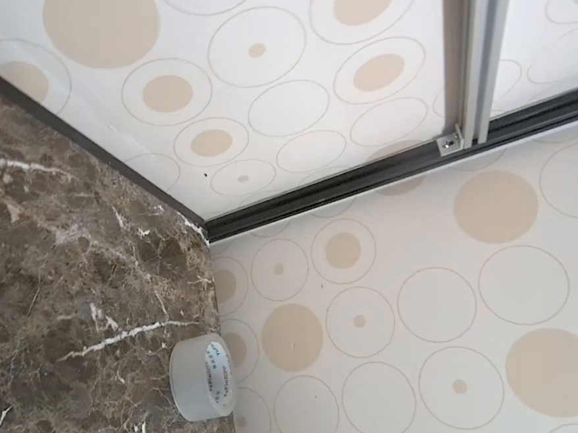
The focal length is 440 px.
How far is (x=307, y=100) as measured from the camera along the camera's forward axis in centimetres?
57.5

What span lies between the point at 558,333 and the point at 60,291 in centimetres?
61.7

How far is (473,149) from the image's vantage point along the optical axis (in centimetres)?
71.1

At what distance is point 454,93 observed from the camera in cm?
63.3

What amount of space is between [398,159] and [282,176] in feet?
0.594

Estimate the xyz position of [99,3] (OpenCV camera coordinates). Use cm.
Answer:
(-17.0, -17.6, 38.9)

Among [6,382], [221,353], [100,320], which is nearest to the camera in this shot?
[6,382]

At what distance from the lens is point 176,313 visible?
0.561m

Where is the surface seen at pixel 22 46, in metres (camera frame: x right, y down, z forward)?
(-0.252, -0.150, 0.398)

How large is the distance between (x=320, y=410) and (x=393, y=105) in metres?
0.429

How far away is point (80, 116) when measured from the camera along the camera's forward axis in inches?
19.37

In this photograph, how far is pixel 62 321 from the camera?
36.3 centimetres

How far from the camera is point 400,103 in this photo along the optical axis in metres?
0.627

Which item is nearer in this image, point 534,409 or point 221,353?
point 221,353

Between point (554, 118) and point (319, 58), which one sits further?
point (554, 118)

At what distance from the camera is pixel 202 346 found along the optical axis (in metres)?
0.525

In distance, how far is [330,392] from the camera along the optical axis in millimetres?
681

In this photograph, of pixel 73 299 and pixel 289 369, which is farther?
pixel 289 369

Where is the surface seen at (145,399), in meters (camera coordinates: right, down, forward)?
(-0.156, 0.186, 0.445)

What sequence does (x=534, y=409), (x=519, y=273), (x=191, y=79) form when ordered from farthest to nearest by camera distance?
(x=519, y=273)
(x=534, y=409)
(x=191, y=79)

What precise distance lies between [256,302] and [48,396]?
0.454m

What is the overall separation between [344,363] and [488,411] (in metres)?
0.196

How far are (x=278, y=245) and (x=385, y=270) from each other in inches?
7.18
